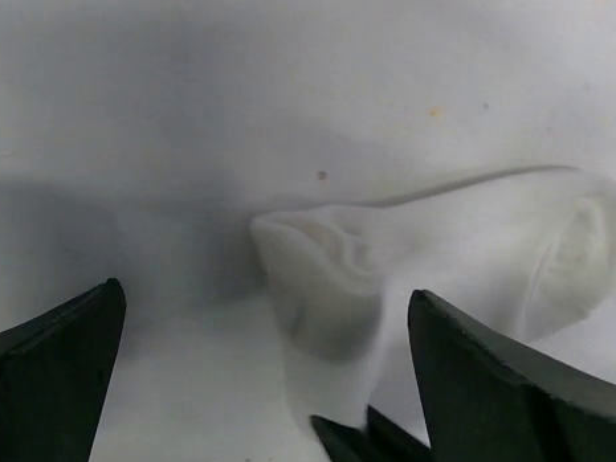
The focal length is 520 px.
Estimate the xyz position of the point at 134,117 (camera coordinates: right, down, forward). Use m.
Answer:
(-0.044, -0.029, 0.130)

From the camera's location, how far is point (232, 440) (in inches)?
8.03

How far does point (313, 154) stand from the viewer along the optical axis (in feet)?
0.524

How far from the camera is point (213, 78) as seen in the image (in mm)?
135

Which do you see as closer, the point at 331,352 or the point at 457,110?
the point at 457,110

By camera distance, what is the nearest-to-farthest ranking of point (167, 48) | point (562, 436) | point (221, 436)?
point (562, 436) < point (167, 48) < point (221, 436)

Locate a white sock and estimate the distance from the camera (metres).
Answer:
[460,253], 0.212 metres

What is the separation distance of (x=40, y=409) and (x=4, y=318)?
0.175 feet

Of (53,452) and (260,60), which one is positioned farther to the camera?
(260,60)

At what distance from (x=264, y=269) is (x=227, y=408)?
0.200 ft

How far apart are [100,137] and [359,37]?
0.077 metres

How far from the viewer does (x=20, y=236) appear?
0.131 metres

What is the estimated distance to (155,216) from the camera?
5.73 inches

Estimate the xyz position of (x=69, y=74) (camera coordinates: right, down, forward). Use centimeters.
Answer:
(-5.6, -3.7, 11.9)

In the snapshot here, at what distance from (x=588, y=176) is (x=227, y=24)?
174 mm

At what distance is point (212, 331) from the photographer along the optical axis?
0.174m

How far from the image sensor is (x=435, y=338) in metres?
0.124

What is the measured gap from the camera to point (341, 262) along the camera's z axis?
0.185 meters
